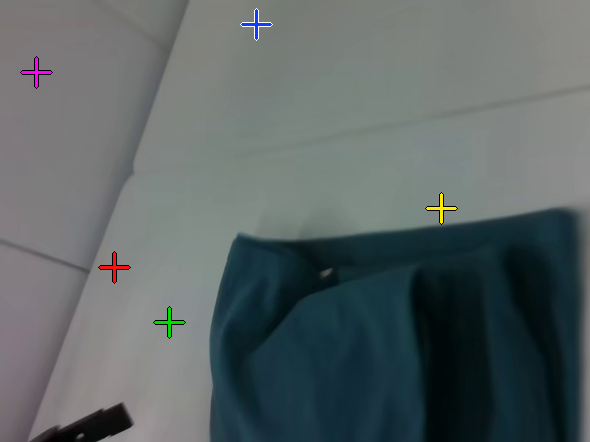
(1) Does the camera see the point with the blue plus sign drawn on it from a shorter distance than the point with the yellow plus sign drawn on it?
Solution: no
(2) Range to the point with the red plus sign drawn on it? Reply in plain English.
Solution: The depth of the point with the red plus sign drawn on it is 75.5 cm.
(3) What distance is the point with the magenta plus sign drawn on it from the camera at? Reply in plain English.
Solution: Measured from the camera, the point with the magenta plus sign drawn on it is 78.9 cm away.
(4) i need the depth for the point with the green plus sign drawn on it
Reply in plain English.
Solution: The estimated depth of the point with the green plus sign drawn on it from the camera is 60.7 cm.
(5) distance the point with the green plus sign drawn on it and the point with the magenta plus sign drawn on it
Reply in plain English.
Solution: Measured point to point, the point with the green plus sign drawn on it and the point with the magenta plus sign drawn on it are 43.3 cm apart.
